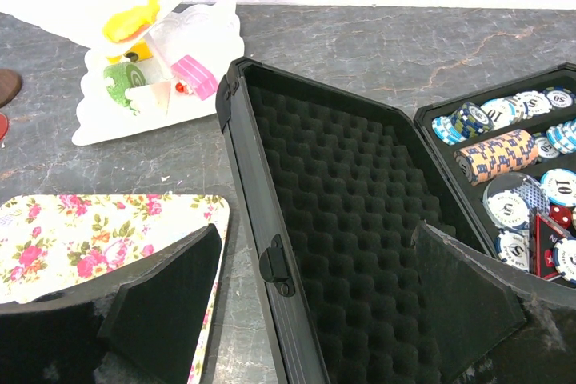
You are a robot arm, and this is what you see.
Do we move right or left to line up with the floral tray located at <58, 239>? The floral tray located at <58, 239>? left.
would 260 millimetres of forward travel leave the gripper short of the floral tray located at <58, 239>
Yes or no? no
